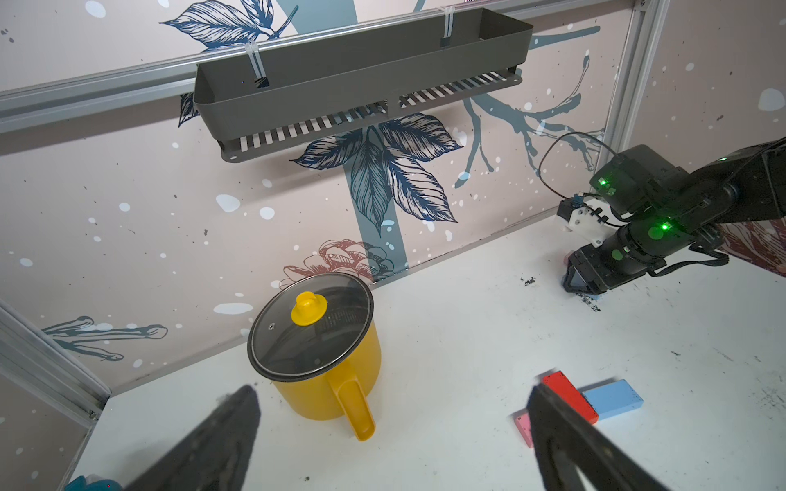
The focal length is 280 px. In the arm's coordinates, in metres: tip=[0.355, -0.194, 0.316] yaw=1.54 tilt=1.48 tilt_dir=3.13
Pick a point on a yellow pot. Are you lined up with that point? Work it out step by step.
Yellow pot: at (315, 350)
Spot straight below the gripper: below the image
Gap right in the image: about -0.121 m
Gap up in the image: about 0.162 m
Image right, in the arm's axes = (cos(yaw), sin(yaw)) = (cos(1.54), sin(1.54)) = (0.031, 1.000)
Image up, in the arm's axes = (-sin(yaw), cos(yaw)) = (-1.000, 0.031)
Move = gap right * image right + gap up * image up = -0.121 * (0.031, 1.000) + 0.162 * (-1.000, 0.031) = (-0.166, -0.116) m
Goal = tip + move = (0.355, -0.194) + (-0.166, -0.116) = (0.189, -0.310) m
Distance to move = sqrt((-0.166)^2 + (-0.116)^2) = 0.203 m
Lined up (within 0.02 m)? 0.203 >= 0.02, so no
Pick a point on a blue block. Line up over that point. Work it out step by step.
Blue block: at (612, 399)
Spot straight below the gripper: below the image
Gap right in the image: about 0.231 m
Gap up in the image: about 0.137 m
Image right, in the arm's axes = (cos(yaw), sin(yaw)) = (cos(1.54), sin(1.54)) = (0.031, 1.000)
Image up, in the arm's axes = (-sin(yaw), cos(yaw)) = (-1.000, 0.031)
Move = gap right * image right + gap up * image up = 0.231 * (0.031, 1.000) + 0.137 * (-1.000, 0.031) = (-0.130, 0.235) m
Goal = tip + move = (0.355, -0.194) + (-0.130, 0.235) = (0.225, 0.041) m
Distance to move = sqrt((-0.130)^2 + 0.235^2) = 0.269 m
Lined up already (within 0.02 m)? 0.269 >= 0.02, so no
